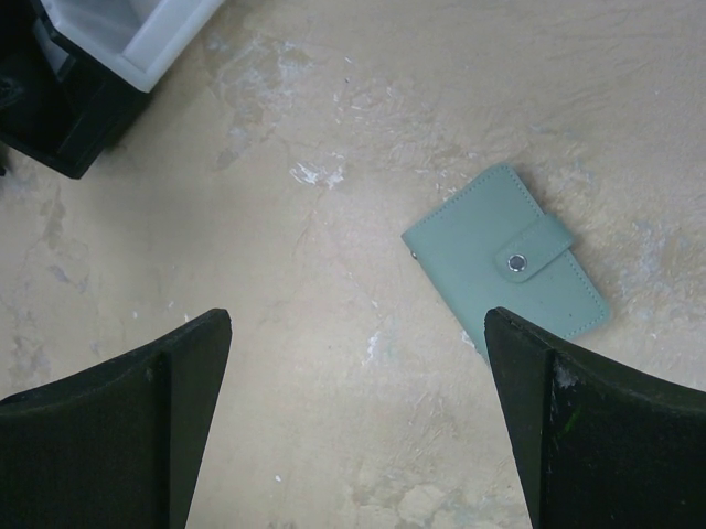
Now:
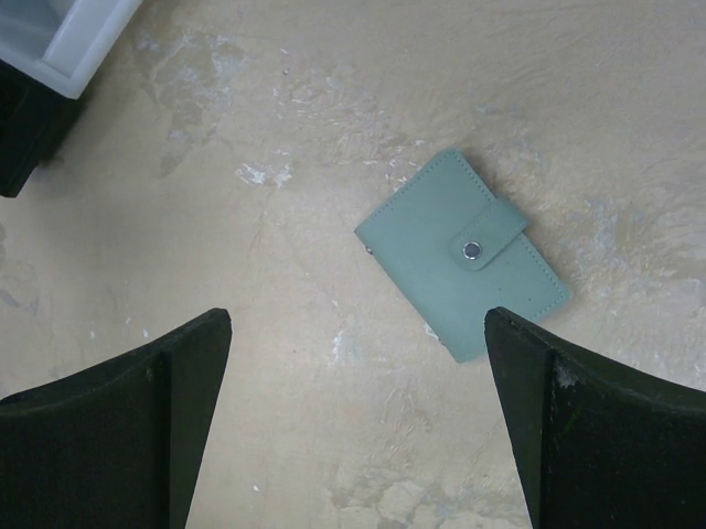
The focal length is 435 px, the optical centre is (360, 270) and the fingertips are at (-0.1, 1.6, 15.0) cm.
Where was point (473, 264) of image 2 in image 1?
[516, 276]
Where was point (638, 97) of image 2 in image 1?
[695, 126]
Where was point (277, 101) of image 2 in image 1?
[336, 107]
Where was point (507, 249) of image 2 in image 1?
[552, 264]
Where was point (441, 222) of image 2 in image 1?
[488, 233]
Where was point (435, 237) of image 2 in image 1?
[480, 247]
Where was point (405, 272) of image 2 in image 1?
[448, 279]
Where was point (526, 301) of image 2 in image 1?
[567, 316]
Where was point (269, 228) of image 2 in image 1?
[317, 227]
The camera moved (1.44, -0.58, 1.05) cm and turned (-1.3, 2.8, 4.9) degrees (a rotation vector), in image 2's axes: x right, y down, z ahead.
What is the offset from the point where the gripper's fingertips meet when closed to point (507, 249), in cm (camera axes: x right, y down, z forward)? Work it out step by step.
Match in image 1: (552, 264)
Lens distortion: small
Without the rotation = (552, 264) rotated by (1.3, -2.8, -4.9) degrees = (526, 239)
Disparity in x = 526 − 507 = 19 px
Pixels from centre = 526 − 360 = 166 px
Depth = (focal length × move right − pixels from centre × move ahead) / disparity = (435 × 1.44 − 166 × 1.05) / 19 = (626.4 − 174.3) / 19 = 452.1 / 19 = 23.8 cm
Right of the camera = (x − centre x) × depth / focal length = (507 − 360) × 23.8 / 435 = 8.0 cm
Down from the camera = (y − centre y) × depth / focal length = (249 − 270) × 23.8 / 435 = -1.1 cm
From the fingertips = (right, down, depth) − fingertips = (8.0, -1.1, 23.8) − (-0.1, 1.6, 15.0) = (8.1, -2.7, 8.8) cm
Would the fingertips close on that exact spot? no
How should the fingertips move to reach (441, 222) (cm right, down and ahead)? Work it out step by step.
Match in image 1: (488, 233)
Lens distortion: small
Without the rotation = (488, 233) rotated by (1.3, -2.8, -4.9) degrees = (462, 214)
Disparity in x = 462 − 441 = 21 px
Pixels from centre = 462 − 360 = 102 px
Depth = (focal length × move right − pixels from centre × move ahead) / disparity = (435 × 1.44 − 102 × 1.05) / 21 = (626.4 − 107.1) / 21 = 519.3 / 21 = 24.7 cm
Right of the camera = (x − centre x) × depth / focal length = (441 − 360) × 24.7 / 435 = 4.6 cm
Down from the camera = (y − centre y) × depth / focal length = (222 − 270) × 24.7 / 435 = -2.7 cm
From the fingertips = (right, down, depth) − fingertips = (4.6, -2.7, 24.7) − (-0.1, 1.6, 15.0) = (4.7, -4.3, 9.7) cm
Would the fingertips close on that exact spot? no
